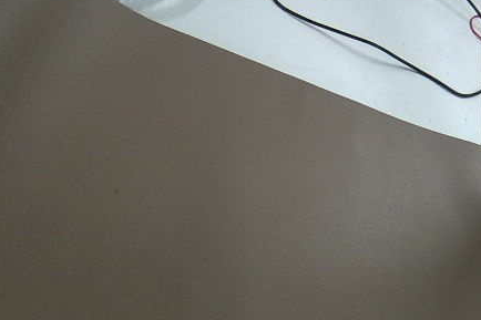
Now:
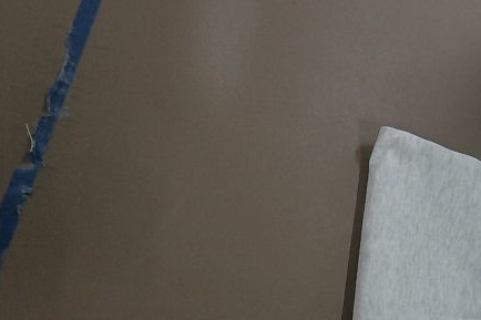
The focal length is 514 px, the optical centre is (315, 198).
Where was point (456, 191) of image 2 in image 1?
out of view
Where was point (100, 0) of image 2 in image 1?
out of view
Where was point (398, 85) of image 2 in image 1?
[272, 302]
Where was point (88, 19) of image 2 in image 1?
out of view
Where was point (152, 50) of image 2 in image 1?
out of view
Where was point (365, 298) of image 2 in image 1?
out of view
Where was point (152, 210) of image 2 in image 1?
out of view
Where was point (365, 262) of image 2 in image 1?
out of view
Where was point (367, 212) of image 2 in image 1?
out of view
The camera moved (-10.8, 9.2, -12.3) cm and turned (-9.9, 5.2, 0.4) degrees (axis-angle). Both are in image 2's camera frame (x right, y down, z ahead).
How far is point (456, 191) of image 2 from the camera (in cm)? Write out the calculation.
Same point in image 1: out of view, so can't triangulate
Depth by eye: about 37.1 cm
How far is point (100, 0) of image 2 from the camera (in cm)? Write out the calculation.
Same point in image 1: out of view, so can't triangulate
Depth by eye: about 30.6 cm
